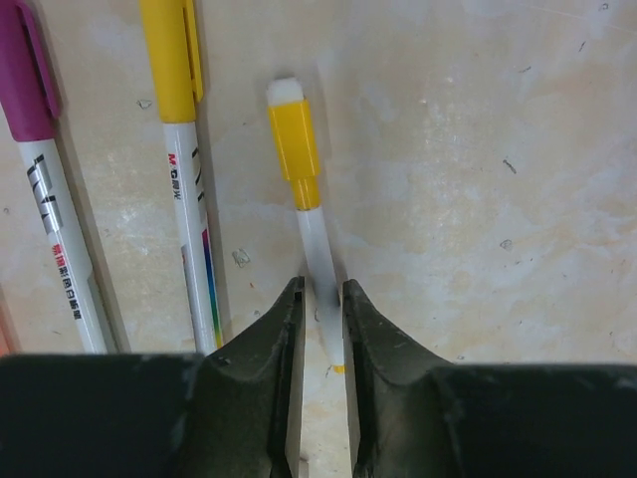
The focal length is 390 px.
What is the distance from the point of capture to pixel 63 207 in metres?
0.13

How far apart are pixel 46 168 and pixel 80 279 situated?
1.55 inches

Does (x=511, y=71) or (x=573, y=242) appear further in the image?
(x=573, y=242)

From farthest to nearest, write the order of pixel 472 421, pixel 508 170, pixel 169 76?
1. pixel 508 170
2. pixel 169 76
3. pixel 472 421

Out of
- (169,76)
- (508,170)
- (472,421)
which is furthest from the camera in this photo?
(508,170)

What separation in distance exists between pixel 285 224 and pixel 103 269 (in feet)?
0.23

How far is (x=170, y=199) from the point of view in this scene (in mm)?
138

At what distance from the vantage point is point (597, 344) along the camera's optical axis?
0.567ft

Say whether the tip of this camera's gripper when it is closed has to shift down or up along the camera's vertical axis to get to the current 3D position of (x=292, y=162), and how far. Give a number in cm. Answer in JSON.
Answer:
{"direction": "up", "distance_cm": 4.4}

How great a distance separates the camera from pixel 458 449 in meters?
0.03

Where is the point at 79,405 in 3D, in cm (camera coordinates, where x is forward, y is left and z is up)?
(3.2, 2.0, -1.4)

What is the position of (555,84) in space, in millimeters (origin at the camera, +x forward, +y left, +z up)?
(132, -80, 53)

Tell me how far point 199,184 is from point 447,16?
9.7cm

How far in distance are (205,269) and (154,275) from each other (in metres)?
0.02

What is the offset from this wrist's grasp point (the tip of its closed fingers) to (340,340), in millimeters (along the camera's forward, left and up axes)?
(10, -6, -22)

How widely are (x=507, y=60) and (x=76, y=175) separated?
0.15 meters

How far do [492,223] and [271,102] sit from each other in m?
0.09

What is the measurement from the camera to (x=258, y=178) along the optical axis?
13.7 cm

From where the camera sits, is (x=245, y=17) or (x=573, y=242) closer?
(x=245, y=17)

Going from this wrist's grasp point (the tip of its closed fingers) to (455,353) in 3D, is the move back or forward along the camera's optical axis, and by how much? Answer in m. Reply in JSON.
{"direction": "forward", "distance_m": 0.021}

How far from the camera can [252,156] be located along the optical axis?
0.442ft

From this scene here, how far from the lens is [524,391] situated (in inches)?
1.29

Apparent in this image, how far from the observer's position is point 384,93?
13.0 cm

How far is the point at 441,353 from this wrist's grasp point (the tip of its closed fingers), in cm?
6.3

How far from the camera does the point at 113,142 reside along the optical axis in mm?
130

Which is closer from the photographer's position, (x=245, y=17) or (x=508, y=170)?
(x=245, y=17)

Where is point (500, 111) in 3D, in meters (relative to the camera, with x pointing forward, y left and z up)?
(0.134, -0.061, 0.045)
